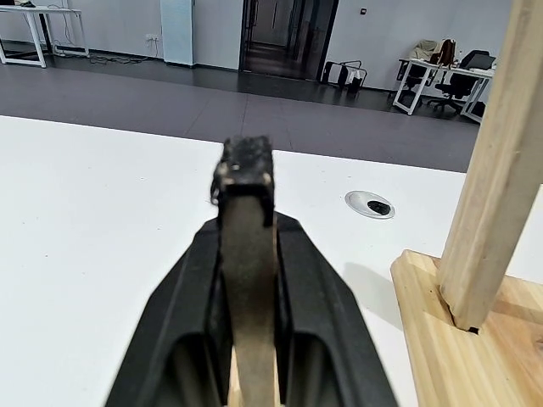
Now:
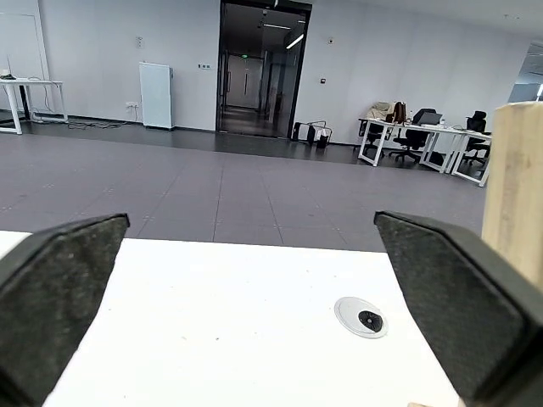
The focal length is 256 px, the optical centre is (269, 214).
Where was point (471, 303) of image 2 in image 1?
on the gripper
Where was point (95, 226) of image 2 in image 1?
on the gripper
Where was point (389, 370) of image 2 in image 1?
[390, 240]
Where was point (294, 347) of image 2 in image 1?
[304, 216]
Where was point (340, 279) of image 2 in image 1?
[354, 179]
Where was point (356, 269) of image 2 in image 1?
[372, 173]
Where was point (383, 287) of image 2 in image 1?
[396, 188]
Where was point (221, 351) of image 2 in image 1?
hidden
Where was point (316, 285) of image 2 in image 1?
[330, 180]
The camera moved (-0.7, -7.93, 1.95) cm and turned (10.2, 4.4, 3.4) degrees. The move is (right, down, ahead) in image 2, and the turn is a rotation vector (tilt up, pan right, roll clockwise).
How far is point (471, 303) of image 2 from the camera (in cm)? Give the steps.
In image 1: it moves with the camera, so can't triangulate
Depth by eye ≈ 5.4 cm
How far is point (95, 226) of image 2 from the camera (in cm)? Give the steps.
In image 1: it moves with the camera, so can't triangulate
Depth by eye ≈ 7.9 cm
